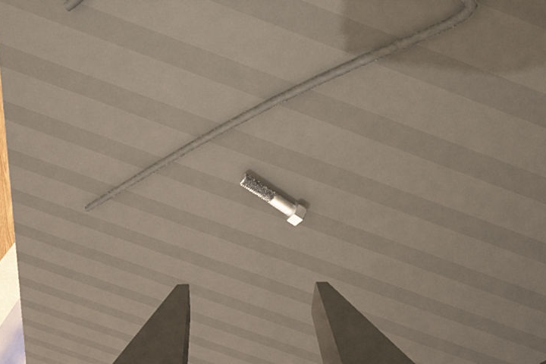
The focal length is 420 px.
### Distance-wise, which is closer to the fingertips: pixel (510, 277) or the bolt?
the bolt

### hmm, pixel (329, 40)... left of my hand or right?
right

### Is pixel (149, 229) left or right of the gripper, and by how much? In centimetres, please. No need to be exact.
left 9 cm

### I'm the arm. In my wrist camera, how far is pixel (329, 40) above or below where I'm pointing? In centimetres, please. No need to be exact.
up 5 cm

